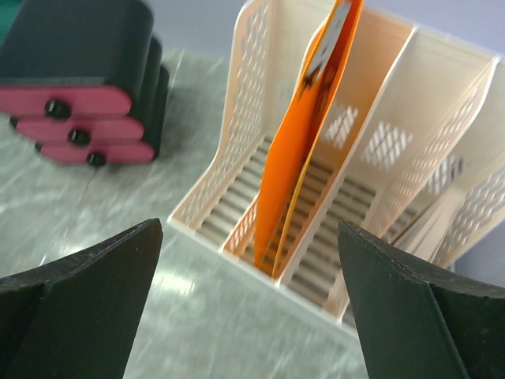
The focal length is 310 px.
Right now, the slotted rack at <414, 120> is 328 mm from the gripper tips.
